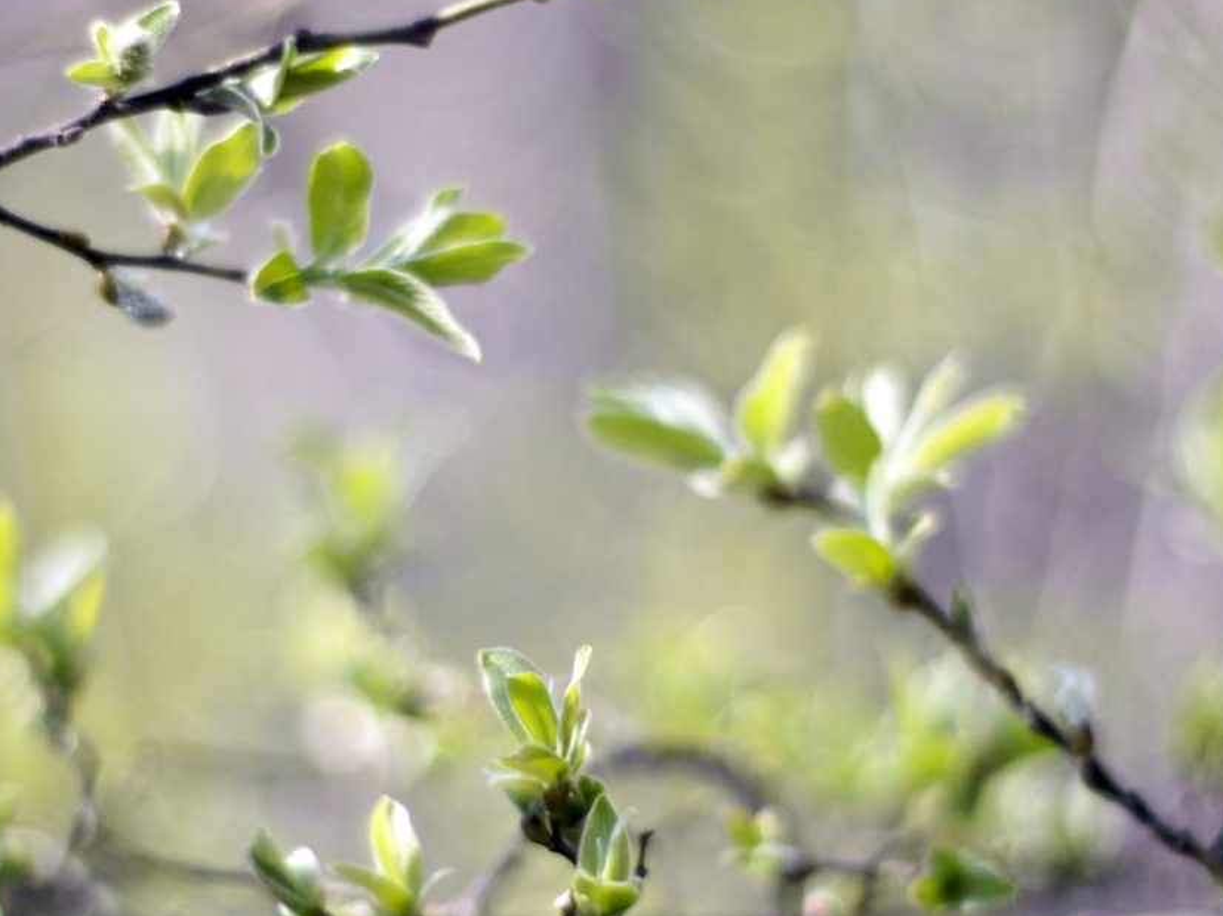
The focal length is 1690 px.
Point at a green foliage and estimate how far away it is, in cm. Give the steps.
Position in the image: (847, 444)
Edges: (587, 422), (1007, 434)
Size in pixels = sqrt((1007 - 587)**2 + (434 - 422)**2) = 420 px
True size ~ 6.3 cm
Depth = focal length * true size / size in pixels = 1690 * 6.3 / 420 = 25.4 cm
